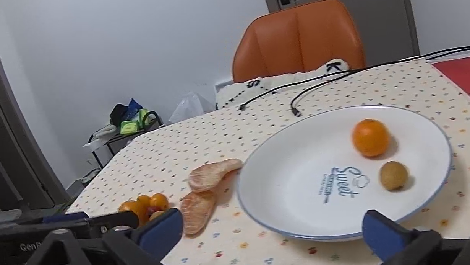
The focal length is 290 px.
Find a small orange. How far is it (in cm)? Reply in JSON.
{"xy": [370, 134], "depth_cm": 28.5}
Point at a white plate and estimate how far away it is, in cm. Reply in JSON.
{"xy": [287, 190], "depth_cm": 29.9}
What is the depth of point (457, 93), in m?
0.359
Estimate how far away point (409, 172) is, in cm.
25.2
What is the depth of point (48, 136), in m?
2.191
